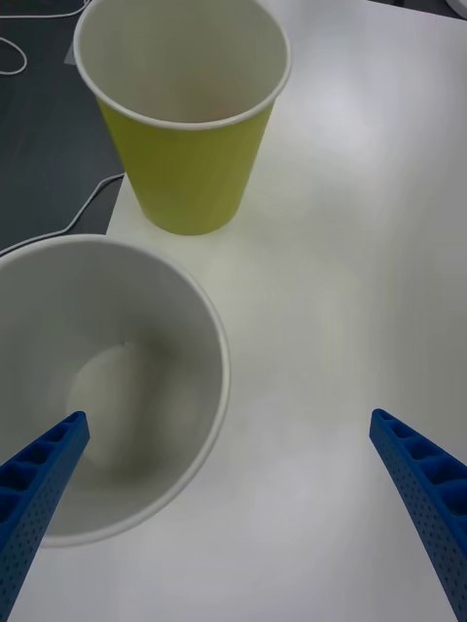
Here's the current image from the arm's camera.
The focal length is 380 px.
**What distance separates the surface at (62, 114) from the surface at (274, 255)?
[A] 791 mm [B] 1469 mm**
B

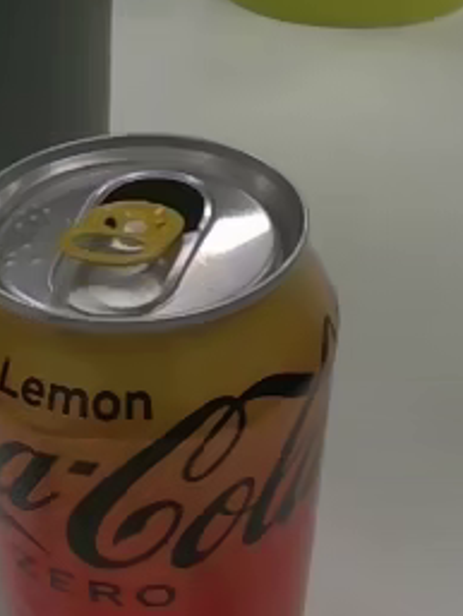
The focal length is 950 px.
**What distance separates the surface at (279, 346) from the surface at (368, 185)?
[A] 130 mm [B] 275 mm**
B

